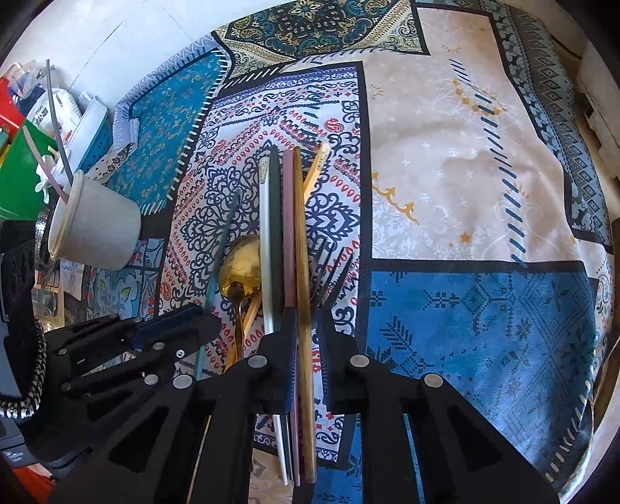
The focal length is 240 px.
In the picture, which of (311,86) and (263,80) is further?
(263,80)

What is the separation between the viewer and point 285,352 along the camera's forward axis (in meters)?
0.085

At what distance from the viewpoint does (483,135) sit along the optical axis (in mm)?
124

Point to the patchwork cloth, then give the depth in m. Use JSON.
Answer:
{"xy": [465, 155], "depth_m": 0.127}

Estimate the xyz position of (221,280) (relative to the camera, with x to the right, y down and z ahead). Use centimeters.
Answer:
(-5.4, 1.6, 15.2)

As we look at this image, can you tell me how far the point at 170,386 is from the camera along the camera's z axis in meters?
0.061

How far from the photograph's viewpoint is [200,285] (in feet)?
0.561

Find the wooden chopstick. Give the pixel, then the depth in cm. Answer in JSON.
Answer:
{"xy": [300, 252], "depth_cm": 13.8}

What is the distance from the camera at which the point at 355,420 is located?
116 millimetres

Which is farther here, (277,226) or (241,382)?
(277,226)

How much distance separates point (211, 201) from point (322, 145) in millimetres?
100

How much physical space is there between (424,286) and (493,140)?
0.416 ft

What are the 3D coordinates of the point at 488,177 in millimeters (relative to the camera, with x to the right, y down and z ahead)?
(124, -53, 118)

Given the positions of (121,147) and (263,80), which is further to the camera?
(121,147)

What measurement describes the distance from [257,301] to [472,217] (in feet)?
0.479

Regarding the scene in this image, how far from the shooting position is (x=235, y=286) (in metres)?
0.149

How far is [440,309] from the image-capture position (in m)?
0.117

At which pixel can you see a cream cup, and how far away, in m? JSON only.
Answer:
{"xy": [97, 229], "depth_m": 0.162}

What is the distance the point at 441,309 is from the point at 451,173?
0.287 ft

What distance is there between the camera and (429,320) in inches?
4.62
